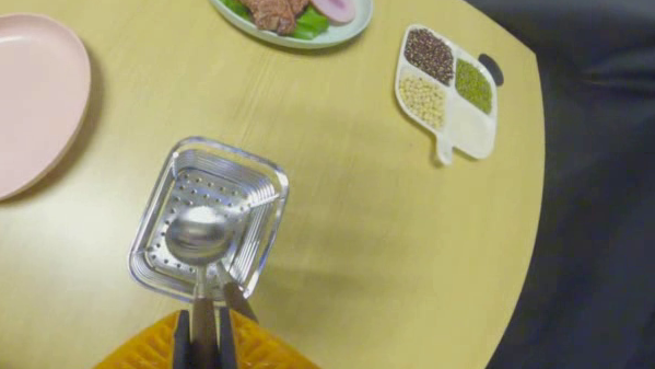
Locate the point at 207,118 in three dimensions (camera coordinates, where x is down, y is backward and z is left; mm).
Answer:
(-69, -305, 106)

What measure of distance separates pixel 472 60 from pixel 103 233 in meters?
0.491

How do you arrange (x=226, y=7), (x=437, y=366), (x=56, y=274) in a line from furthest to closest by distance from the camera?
(x=437, y=366), (x=226, y=7), (x=56, y=274)

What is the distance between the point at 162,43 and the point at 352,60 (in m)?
0.205

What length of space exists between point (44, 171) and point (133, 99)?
0.113 m

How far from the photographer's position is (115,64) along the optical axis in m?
0.278

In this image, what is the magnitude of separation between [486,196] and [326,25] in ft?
0.964

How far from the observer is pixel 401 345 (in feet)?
1.135

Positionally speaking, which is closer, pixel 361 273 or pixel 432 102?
pixel 361 273

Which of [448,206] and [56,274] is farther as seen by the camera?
[448,206]

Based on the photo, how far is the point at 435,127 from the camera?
378 mm

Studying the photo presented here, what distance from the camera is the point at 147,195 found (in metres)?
0.271

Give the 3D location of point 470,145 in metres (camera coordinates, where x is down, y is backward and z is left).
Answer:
(-0.049, -0.396, -0.172)

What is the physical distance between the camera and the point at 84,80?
0.797 ft

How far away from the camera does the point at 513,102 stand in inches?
19.18

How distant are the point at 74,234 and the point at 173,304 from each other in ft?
0.359

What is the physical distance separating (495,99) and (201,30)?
1.235 feet

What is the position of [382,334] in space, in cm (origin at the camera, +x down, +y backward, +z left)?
(17.2, -33.8, -6.6)

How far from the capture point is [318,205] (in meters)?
0.331

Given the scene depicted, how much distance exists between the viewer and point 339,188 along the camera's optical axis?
1.123 feet

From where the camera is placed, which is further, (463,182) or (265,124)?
(463,182)

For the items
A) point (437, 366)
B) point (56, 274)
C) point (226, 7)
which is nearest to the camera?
point (56, 274)

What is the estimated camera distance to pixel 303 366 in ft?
0.328
